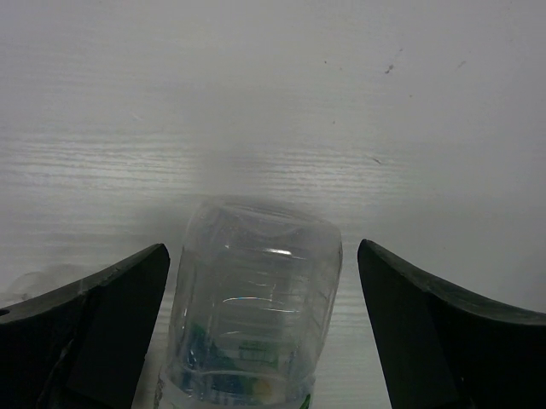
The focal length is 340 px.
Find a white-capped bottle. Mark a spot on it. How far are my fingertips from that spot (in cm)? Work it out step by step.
Where the fingertips would meet: pixel (262, 250), depth ~ 14.9 cm
White-capped bottle: pixel (254, 298), depth ~ 17.3 cm
Forward = object depth - fingertip depth = 17.3 - 14.9 = 2.4 cm
Right of the fingertips ~ -0.5 cm
Down from the fingertips ~ 2.8 cm
Distance = sqrt(forward**2 + right**2 + down**2) = sqrt(2.4**2 + (-0.5)**2 + 2.8**2) = 3.7 cm
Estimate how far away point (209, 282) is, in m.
0.17
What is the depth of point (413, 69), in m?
0.19
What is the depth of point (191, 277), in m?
0.17
